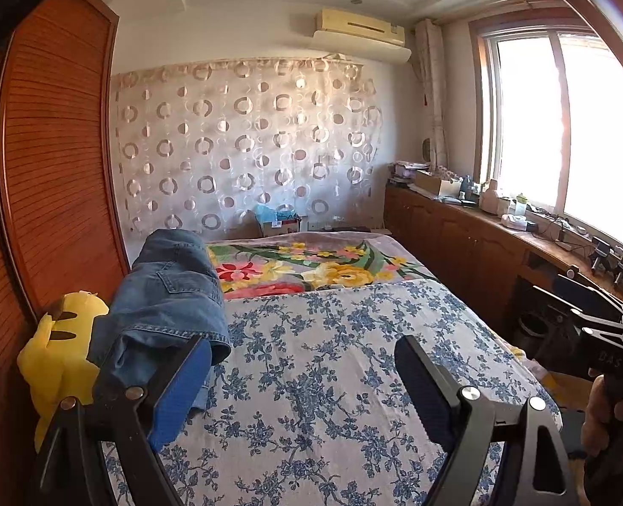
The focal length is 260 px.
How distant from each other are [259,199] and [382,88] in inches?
60.95

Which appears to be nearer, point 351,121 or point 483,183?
point 483,183

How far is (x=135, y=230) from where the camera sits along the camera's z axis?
76.51 inches

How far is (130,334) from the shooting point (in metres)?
0.201

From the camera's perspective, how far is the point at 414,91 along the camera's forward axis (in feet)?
6.829

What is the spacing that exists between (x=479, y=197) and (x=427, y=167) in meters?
0.582

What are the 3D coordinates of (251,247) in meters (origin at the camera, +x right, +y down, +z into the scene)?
(-0.341, -0.035, 1.468)

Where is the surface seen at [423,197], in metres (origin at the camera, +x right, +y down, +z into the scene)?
(0.888, -0.446, 1.914)

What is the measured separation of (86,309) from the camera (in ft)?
1.614

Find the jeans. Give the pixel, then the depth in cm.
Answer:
[166, 300], 27.7 cm

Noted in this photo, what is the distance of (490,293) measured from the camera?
1.352 m

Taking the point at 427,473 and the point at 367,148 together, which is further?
the point at 367,148

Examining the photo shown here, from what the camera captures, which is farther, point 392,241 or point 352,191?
point 352,191

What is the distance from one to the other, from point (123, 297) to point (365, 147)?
2296 mm

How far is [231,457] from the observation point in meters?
0.209

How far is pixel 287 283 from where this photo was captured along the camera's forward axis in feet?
3.575

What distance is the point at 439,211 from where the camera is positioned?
1.772 meters

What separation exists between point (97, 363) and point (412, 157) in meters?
2.678

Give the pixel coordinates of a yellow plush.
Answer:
(60,351)
